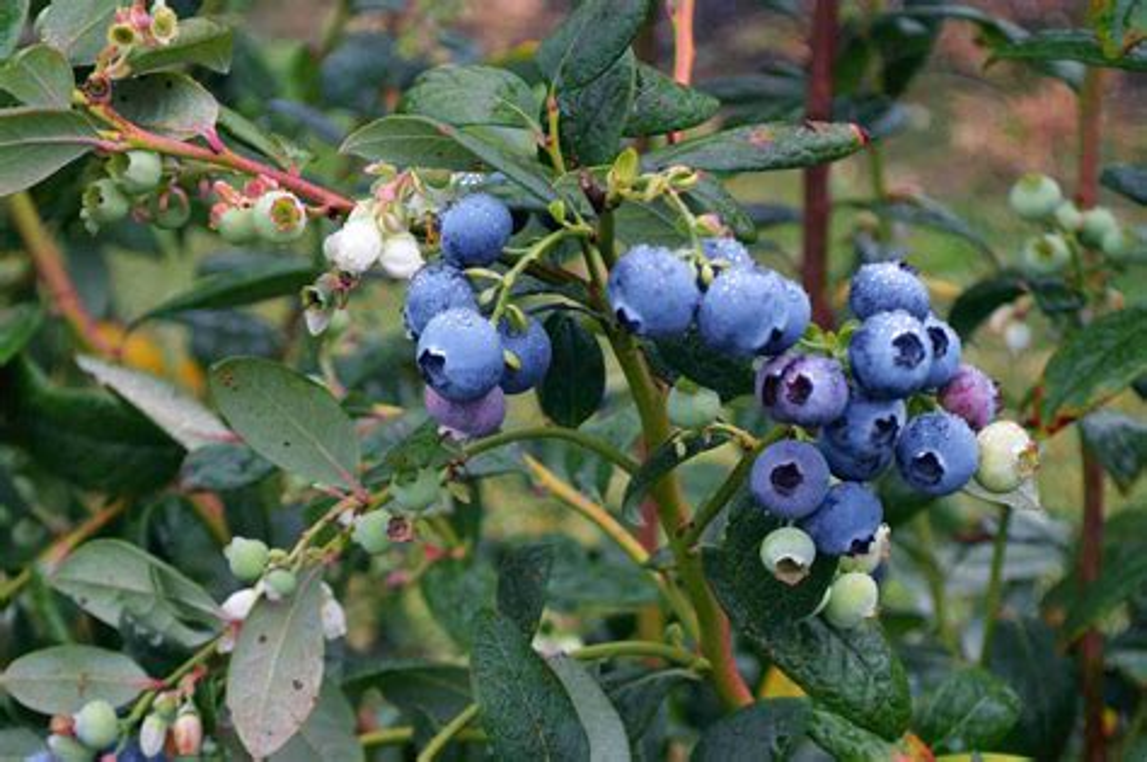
(1) Report the depth value at the spot at pixel <165, 160>. Use a full sentence.
Solution: As far as I can tell, the spot at pixel <165, 160> is 0.547m from the camera.
(2) How far does the camera sit from the unripe green berry at pixel <1005, 455>? Use a full sentence.
Solution: In camera coordinates, the unripe green berry at pixel <1005, 455> has a depth of 0.494m.
(3) how far away is the green leaf at pixel <763, 148> from the camera in this shot
Use a full sentence.
Solution: The green leaf at pixel <763, 148> appears at a camera distance of 0.529m.
